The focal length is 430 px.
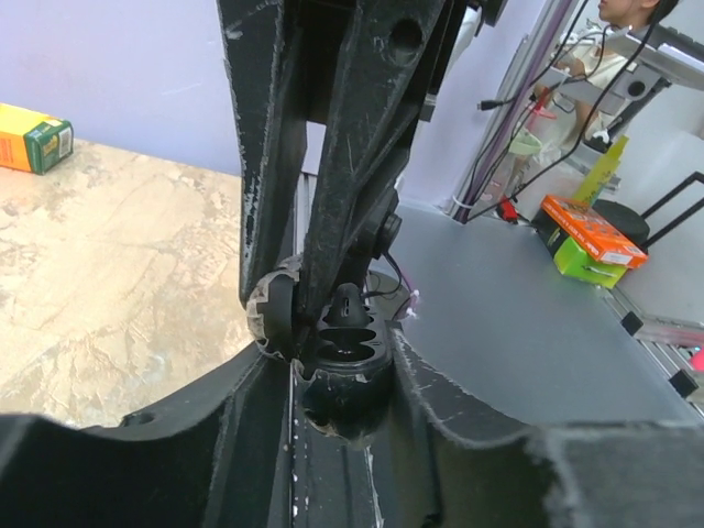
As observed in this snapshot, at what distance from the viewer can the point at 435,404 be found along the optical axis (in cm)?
8.3

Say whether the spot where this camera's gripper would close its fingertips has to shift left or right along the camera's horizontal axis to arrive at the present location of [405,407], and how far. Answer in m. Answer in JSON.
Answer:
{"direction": "right", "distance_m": 0.018}

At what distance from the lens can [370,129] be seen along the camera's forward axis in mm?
106

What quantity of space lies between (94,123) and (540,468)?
0.770 meters

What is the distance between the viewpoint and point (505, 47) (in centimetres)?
63.8

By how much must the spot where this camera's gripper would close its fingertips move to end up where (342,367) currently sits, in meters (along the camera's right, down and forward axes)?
(0.004, 0.000, -0.043)

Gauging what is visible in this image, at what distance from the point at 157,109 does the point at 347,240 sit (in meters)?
0.640

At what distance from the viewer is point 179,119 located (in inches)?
25.59

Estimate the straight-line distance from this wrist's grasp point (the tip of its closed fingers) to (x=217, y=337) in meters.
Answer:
0.291

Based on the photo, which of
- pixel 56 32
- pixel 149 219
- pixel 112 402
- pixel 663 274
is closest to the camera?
pixel 112 402

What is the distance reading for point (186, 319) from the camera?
41.1 cm

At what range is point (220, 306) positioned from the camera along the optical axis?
439 mm

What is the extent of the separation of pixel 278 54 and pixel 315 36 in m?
0.031

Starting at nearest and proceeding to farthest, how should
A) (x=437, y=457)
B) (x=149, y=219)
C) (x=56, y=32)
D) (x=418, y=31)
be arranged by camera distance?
1. (x=437, y=457)
2. (x=418, y=31)
3. (x=149, y=219)
4. (x=56, y=32)

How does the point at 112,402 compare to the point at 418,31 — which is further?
the point at 112,402

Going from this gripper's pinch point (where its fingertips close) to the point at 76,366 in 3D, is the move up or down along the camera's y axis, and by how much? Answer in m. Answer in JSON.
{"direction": "down", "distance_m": 0.055}

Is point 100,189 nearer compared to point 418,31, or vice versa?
point 418,31

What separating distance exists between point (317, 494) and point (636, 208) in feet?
7.427

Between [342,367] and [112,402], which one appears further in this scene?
[112,402]

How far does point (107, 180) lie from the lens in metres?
0.551

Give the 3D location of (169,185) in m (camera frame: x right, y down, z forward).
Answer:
(-0.261, -0.113, 0.589)

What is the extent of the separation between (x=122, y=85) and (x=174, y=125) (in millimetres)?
85

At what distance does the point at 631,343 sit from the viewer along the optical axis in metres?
0.624

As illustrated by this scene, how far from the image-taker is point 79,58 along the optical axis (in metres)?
0.589

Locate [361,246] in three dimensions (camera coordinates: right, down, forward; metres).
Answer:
(0.001, -0.007, 0.146)

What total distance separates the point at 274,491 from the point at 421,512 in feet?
0.929

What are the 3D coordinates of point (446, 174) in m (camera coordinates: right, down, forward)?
(0.153, -0.164, 0.755)
